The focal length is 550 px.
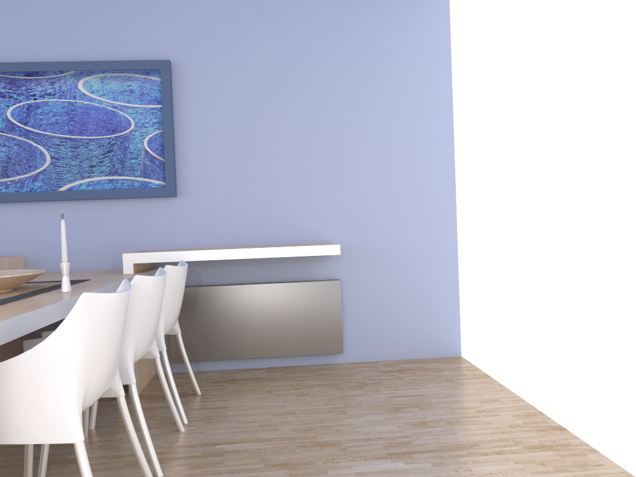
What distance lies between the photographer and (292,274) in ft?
12.5

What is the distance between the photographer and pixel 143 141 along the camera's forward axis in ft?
11.9

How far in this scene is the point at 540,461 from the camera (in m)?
2.16

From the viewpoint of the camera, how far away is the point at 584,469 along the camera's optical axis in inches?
81.9

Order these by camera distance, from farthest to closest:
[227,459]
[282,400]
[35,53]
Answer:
[35,53], [282,400], [227,459]

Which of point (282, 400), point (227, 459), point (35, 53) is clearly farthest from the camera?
point (35, 53)

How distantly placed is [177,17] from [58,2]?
0.79m

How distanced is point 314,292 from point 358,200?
2.32 feet

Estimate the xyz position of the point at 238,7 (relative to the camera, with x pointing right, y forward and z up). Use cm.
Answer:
(-54, 373, 157)

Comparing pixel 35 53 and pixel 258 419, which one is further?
pixel 35 53

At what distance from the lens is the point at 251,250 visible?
10.9 ft

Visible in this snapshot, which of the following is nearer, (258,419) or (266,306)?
(258,419)

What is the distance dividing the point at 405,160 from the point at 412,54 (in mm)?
734

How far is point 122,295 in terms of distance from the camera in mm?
1753

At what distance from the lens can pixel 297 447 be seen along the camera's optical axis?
239cm

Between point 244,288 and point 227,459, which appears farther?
point 244,288

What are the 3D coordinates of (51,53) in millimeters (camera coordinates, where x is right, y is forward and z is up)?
(-1768, 3650, 1229)

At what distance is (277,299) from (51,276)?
4.58 ft

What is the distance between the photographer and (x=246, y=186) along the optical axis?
376 cm

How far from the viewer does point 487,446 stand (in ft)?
7.61

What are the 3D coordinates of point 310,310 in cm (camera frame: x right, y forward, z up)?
(-5, 373, -49)

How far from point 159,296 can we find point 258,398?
1056 mm

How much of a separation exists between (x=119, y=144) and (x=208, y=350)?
1487mm
